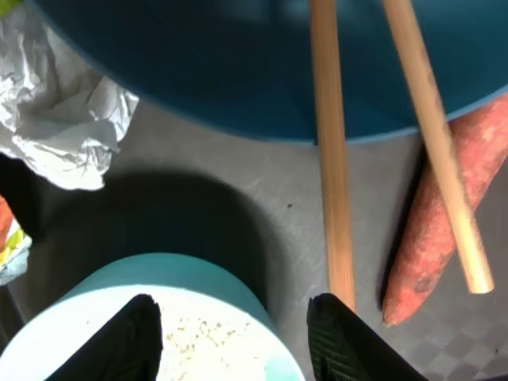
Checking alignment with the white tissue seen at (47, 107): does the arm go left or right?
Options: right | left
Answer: left
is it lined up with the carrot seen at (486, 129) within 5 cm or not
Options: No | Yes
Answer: No
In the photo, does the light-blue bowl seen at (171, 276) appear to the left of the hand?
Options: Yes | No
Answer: Yes
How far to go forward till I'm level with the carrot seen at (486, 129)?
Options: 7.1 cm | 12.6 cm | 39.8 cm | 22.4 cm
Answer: 7.1 cm
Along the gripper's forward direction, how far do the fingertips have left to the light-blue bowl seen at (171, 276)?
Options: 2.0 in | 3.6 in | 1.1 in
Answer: 2.0 in
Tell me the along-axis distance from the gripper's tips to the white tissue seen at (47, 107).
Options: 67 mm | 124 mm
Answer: 67 mm
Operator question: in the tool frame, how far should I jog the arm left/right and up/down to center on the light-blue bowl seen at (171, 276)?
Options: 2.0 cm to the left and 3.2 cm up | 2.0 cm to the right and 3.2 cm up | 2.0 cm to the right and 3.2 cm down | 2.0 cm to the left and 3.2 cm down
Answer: 2.0 cm to the left and 3.2 cm down
